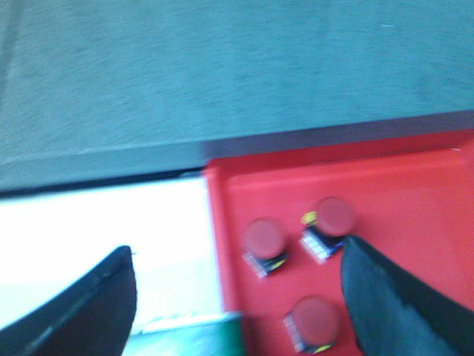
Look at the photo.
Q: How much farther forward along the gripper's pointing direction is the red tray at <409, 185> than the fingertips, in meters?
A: 0.295 meters
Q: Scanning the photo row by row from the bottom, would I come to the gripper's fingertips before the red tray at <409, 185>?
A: Yes
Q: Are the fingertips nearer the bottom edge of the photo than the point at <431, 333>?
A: No
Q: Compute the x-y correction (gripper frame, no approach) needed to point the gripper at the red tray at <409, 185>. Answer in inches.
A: Right 7.7 inches, down 3.8 inches
